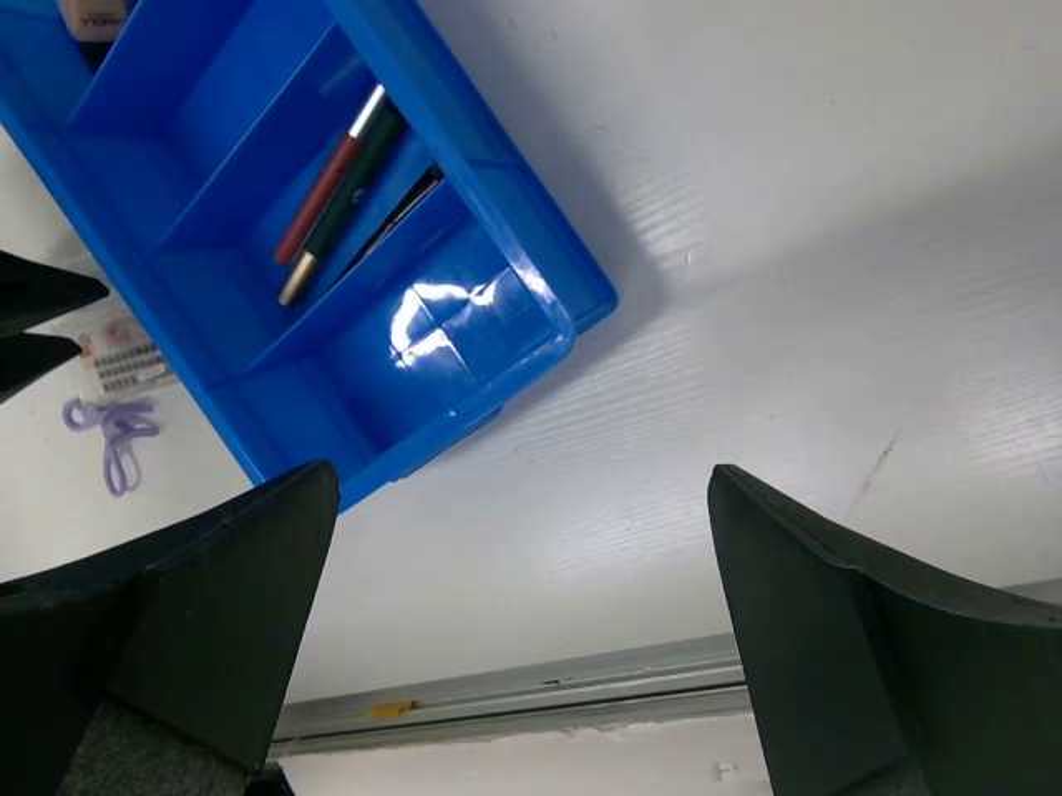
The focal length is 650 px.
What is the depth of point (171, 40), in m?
0.336
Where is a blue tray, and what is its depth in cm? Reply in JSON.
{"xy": [178, 156], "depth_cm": 39.4}
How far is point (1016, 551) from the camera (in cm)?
29.1
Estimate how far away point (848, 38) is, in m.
0.262
